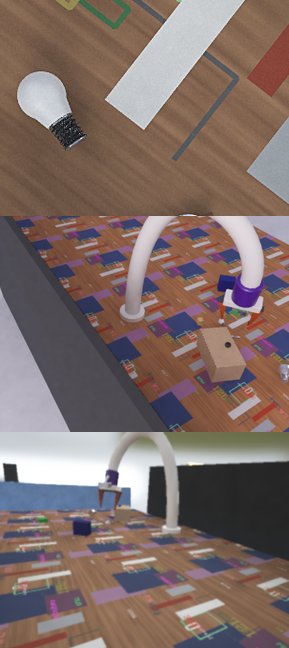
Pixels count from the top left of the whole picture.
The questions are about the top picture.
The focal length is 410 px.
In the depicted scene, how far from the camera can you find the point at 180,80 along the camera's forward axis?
184 mm

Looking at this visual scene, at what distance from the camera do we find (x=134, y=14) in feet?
0.610

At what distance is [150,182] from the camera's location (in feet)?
0.585

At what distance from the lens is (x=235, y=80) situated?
0.185 meters

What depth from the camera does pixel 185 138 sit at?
0.594 ft

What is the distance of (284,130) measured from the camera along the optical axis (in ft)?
0.602

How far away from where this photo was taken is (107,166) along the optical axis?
0.178m
